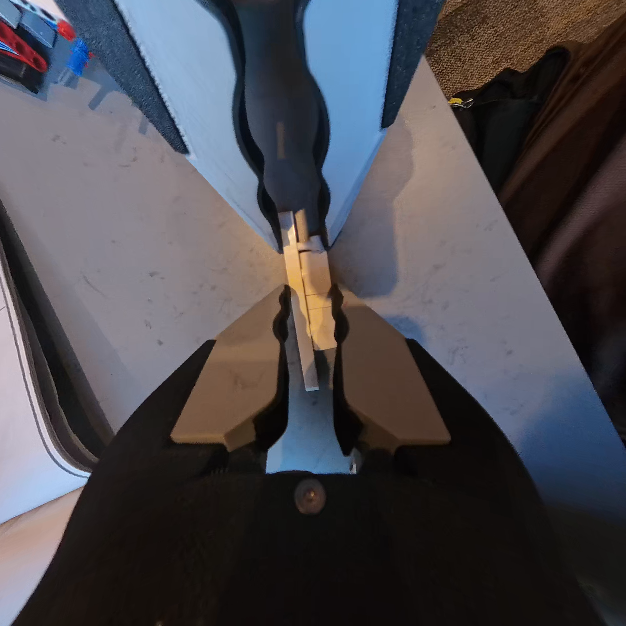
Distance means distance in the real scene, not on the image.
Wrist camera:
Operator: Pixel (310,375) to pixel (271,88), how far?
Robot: 0.162 m.
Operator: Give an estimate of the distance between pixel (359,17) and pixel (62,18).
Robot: 0.138 m.
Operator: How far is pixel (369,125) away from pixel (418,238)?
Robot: 0.075 m.
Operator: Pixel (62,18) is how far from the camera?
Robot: 0.113 m.
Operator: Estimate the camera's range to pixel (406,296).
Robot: 0.152 m.
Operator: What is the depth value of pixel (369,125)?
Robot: 0.090 m.
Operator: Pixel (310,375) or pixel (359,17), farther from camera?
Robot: Pixel (310,375).
